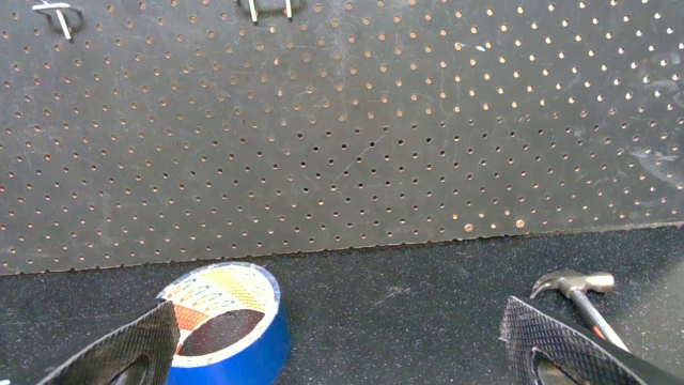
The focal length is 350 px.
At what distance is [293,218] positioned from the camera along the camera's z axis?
1.120 feet

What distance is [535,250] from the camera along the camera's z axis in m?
0.33

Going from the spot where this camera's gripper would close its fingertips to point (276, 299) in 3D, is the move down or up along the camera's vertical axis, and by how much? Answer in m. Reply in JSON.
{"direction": "down", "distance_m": 0.039}

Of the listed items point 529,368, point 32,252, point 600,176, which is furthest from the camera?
point 32,252

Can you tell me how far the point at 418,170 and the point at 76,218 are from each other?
0.34m

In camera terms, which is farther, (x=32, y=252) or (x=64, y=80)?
(x=32, y=252)

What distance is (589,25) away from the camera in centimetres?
28.4

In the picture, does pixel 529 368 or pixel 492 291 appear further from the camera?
pixel 492 291

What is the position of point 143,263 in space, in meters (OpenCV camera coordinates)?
(-0.201, 0.069, 0.357)

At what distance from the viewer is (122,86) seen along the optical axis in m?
0.30

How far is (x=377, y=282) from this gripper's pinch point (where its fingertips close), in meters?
0.22

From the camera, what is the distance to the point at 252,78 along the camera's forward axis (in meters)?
0.30

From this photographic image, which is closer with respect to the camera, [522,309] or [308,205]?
[522,309]

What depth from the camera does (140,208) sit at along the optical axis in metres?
0.34

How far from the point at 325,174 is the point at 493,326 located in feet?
0.61

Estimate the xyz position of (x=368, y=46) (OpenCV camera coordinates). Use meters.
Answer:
(0.023, -0.124, 0.289)

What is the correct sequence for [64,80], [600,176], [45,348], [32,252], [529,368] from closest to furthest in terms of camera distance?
[529,368], [45,348], [64,80], [600,176], [32,252]

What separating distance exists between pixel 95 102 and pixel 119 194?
85mm

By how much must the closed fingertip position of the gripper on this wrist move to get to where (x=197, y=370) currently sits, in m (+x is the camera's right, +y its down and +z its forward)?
(-0.079, 0.066, 0.093)

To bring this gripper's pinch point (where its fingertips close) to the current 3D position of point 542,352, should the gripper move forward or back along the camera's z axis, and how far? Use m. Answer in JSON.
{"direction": "back", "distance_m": 0.020}

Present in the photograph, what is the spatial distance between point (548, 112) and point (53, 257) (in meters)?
0.50

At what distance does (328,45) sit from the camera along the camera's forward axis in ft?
0.95

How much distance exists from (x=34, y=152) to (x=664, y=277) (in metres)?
0.56

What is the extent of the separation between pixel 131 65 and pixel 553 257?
411mm

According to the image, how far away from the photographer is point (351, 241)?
0.35 metres

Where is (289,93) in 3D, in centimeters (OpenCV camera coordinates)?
(-4.4, -8.8, 30.2)

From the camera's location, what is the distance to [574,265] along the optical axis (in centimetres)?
31.1
